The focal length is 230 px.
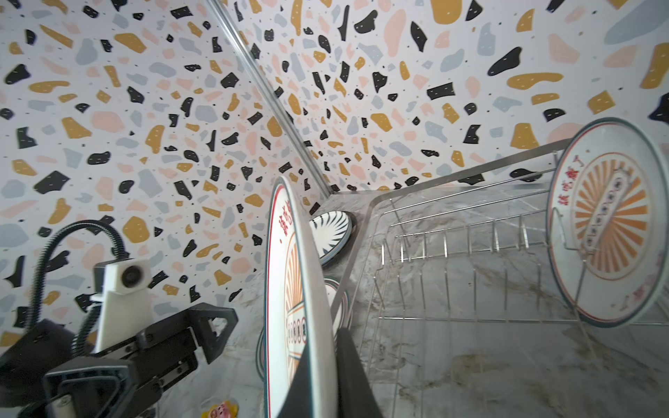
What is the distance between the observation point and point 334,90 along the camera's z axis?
25.18 inches

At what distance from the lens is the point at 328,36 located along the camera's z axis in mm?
554

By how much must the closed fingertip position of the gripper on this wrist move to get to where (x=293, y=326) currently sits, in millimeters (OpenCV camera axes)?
(-24, 26, 66)

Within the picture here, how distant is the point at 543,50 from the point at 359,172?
0.498 m

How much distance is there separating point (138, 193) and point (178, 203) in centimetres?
9.4

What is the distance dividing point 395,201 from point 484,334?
0.374 metres

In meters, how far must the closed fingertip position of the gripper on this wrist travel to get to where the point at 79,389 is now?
0.229

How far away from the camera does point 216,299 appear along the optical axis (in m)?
0.740

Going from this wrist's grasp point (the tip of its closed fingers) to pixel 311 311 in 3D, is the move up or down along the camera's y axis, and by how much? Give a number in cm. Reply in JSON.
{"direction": "up", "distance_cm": 2.2}

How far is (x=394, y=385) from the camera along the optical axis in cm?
30.0

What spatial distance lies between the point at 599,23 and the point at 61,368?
65.8 cm

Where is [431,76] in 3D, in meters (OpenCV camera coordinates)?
(0.202, -0.244, 0.464)

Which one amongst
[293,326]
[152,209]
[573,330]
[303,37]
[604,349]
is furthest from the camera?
[152,209]

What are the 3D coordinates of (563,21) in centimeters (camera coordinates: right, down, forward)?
(31.7, -23.6, 31.7)

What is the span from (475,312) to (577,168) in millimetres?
198

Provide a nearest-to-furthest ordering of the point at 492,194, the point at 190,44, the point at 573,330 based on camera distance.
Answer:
the point at 573,330 < the point at 492,194 < the point at 190,44

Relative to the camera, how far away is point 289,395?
0.063m

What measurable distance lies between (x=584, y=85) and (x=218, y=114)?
2.720ft

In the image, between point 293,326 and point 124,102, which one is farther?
point 124,102

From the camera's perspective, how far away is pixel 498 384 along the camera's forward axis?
0.819 feet

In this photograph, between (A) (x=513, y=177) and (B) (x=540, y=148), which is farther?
(A) (x=513, y=177)

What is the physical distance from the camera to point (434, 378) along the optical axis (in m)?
0.284

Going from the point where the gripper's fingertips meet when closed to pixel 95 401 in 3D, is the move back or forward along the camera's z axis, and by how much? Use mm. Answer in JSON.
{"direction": "forward", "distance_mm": 93}

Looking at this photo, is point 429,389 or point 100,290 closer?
point 100,290

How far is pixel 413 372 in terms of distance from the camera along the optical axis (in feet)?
0.984

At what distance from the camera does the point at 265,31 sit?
66.5 cm

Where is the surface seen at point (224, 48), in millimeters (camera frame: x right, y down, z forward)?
(-332, -469, 740)
